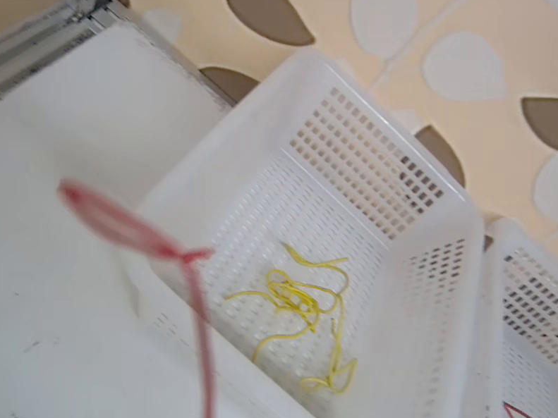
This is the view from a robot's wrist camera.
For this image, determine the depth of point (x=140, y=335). 0.350 metres or so.
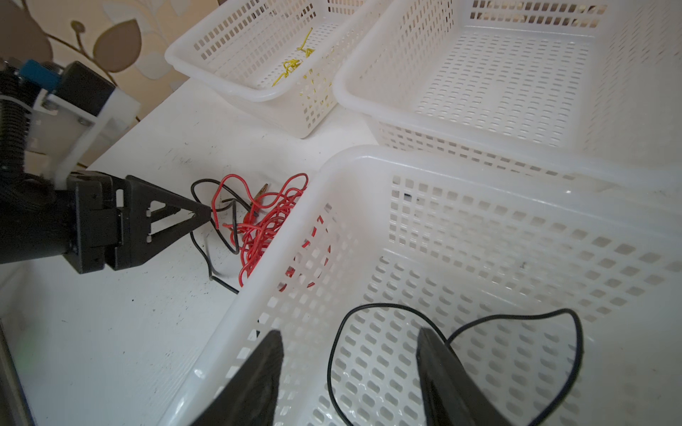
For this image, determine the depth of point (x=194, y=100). 0.477 metres or so.
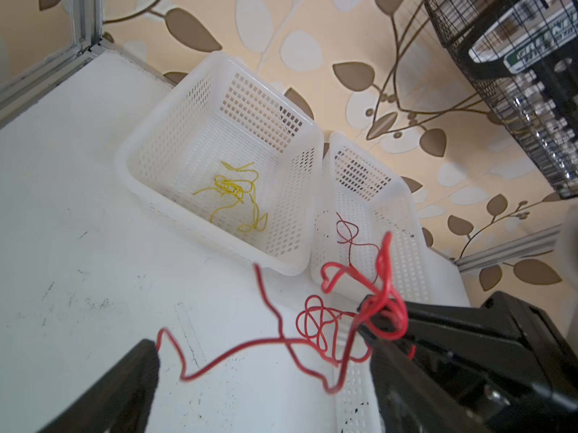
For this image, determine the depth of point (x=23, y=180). 0.263 metres or so.
